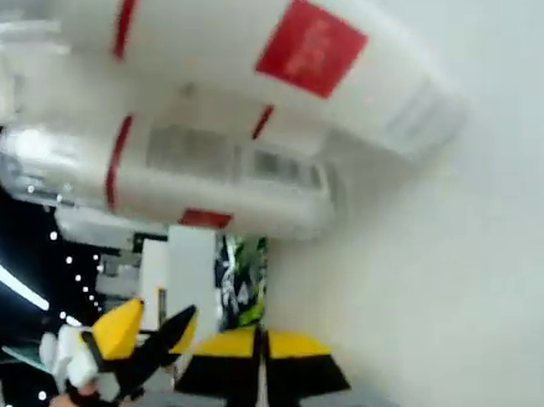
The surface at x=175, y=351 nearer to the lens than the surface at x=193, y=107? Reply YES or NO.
NO
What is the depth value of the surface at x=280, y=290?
~12.1 centimetres
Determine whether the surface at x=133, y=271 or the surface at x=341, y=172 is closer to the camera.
the surface at x=341, y=172
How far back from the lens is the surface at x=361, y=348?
~7.2 centimetres
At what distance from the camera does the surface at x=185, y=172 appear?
~6.7 centimetres
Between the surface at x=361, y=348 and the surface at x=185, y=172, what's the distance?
~7.7 centimetres
